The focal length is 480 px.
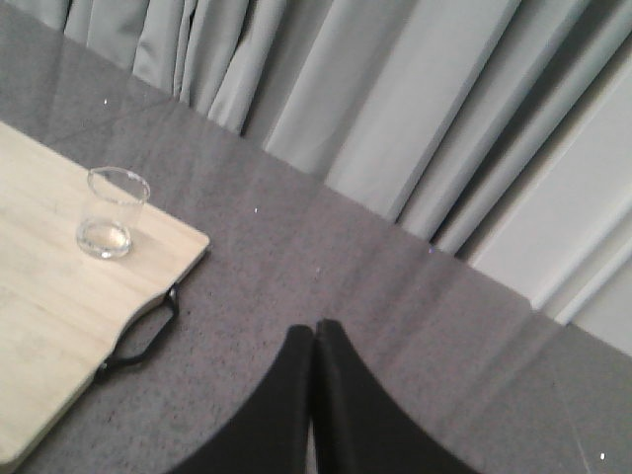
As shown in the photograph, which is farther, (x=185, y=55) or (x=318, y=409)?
(x=185, y=55)

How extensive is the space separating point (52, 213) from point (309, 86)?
42.5 centimetres

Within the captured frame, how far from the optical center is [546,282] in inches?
30.77

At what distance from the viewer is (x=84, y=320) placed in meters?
0.348

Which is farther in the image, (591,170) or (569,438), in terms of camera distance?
(591,170)

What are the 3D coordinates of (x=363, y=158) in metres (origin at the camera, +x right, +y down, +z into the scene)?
(0.071, -0.109, 0.776)

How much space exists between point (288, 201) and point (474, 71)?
31.5 centimetres

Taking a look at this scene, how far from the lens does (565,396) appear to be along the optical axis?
0.607 meters

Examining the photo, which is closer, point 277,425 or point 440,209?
point 277,425

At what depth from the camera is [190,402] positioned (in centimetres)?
35.4

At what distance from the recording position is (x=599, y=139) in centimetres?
68.6

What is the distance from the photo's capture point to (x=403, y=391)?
472 mm

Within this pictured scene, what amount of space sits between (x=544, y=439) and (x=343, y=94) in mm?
522

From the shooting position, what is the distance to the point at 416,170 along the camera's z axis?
0.752 meters

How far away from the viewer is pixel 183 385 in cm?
36.3

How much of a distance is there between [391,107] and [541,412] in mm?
455

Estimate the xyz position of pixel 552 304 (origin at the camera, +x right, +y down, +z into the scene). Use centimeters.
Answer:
(37.4, 12.6, 78.4)
